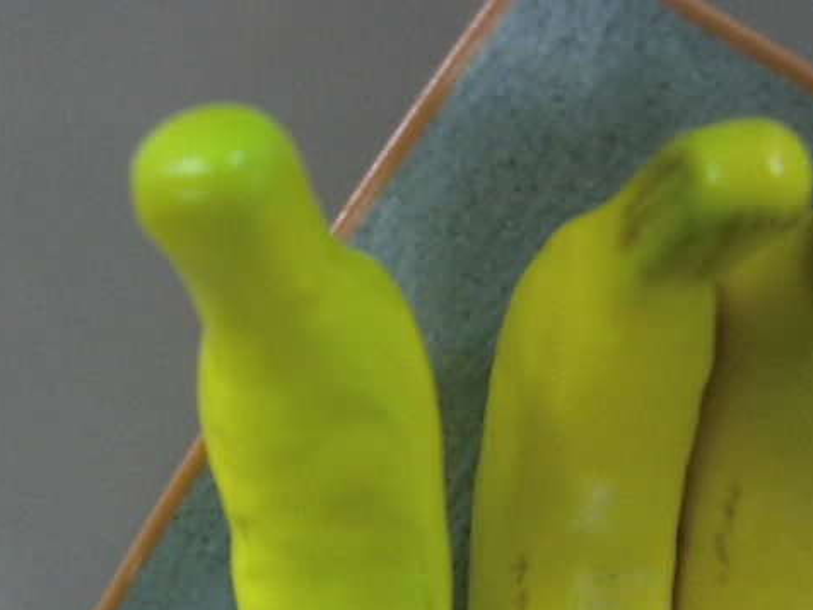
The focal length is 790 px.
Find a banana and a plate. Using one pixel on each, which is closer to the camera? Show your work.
Banana: at (316, 392), depth ~ 10.2 cm
Plate: at (555, 94), depth ~ 14.5 cm
Compare the depths: 10.2 < 14.5
Answer: banana
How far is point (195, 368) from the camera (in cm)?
21.7
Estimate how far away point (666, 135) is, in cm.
14.6
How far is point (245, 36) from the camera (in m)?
0.208
